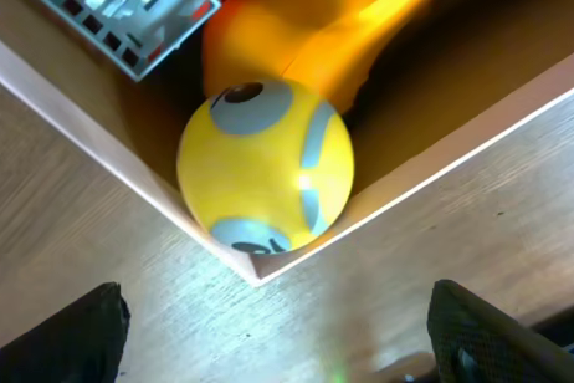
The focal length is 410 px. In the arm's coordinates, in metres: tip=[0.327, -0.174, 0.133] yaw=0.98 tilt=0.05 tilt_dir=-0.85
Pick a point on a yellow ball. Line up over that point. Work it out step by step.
Yellow ball: pixel (267, 154)
Where the gripper would land: (279, 229)
Offset right in the image ≈ -0.004 m
Offset up in the image ≈ 0.022 m
Image right, in the arm's axes = (cos(yaw), sin(yaw)) = (cos(0.98), sin(0.98)) = (0.557, 0.830)
Image up, in the arm's axes = (-sin(yaw), cos(yaw)) = (-0.830, 0.557)
Move = offset right × image right + offset up × image up = -0.004 × (0.557, 0.830) + 0.022 × (-0.830, 0.557) = (-0.020, 0.009) m
Goal = tip + move = (0.327, -0.174) + (-0.020, 0.009) = (0.307, -0.165) m
Length of the move = √((-0.020)² + 0.009²) = 0.022 m
Lined up before moving (within 0.02 m)? 0.022 ≥ 0.02, so no
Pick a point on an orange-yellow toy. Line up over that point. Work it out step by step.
Orange-yellow toy: pixel (306, 35)
Where the gripper would land: (279, 229)
Offset right in the image ≈ 0.008 m
Offset up in the image ≈ 0.046 m
Image right, in the arm's axes = (cos(yaw), sin(yaw)) = (cos(0.98), sin(0.98)) = (0.557, 0.830)
Image up, in the arm's axes = (-sin(yaw), cos(yaw)) = (-0.830, 0.557)
Move = offset right × image right + offset up × image up = 0.008 × (0.557, 0.830) + 0.046 × (-0.830, 0.557) = (-0.034, 0.032) m
Goal = tip + move = (0.327, -0.174) + (-0.034, 0.032) = (0.293, -0.142) m
Length of the move = √((-0.034)² + 0.032²) = 0.047 m
Lined up before moving (within 0.02 m)? 0.047 ≥ 0.02, so no
